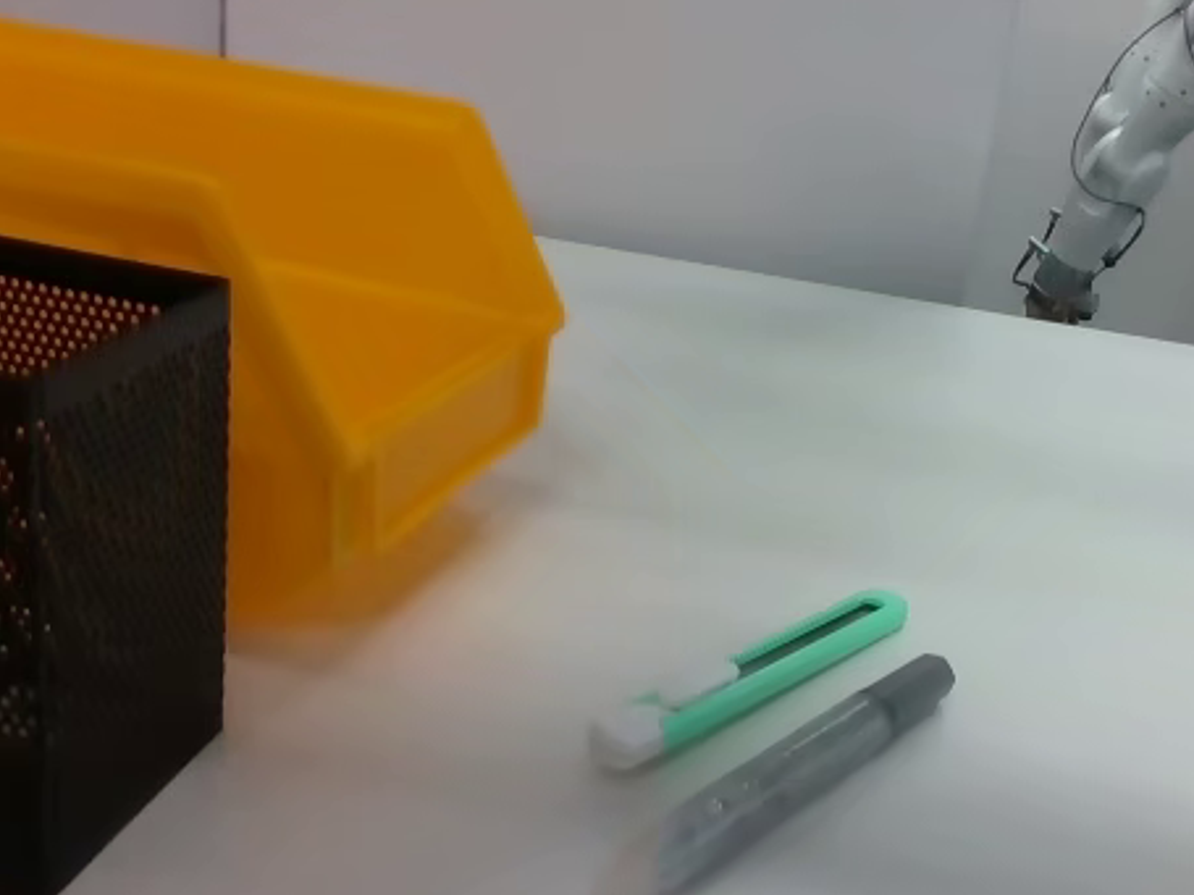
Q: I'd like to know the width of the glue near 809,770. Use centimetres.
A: It measures about 1.6 centimetres.
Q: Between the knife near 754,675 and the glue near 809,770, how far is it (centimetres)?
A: Roughly 4.0 centimetres in a straight line.
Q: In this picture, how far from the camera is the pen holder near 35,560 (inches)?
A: Somewhere near 11.1 inches.
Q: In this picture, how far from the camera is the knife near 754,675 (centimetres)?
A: 40.2 centimetres.
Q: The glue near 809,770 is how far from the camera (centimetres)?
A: Roughly 36.8 centimetres.
